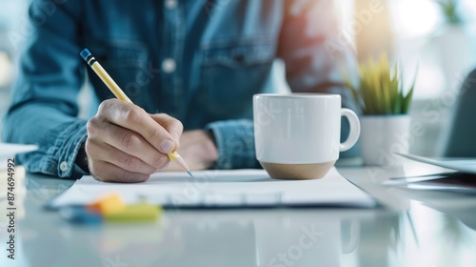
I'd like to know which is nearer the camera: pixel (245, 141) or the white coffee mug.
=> white coffee mug
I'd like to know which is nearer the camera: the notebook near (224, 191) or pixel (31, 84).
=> notebook near (224, 191)
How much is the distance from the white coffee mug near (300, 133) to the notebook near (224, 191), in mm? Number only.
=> 119
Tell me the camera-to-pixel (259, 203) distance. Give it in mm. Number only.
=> 740
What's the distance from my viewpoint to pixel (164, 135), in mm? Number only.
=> 822
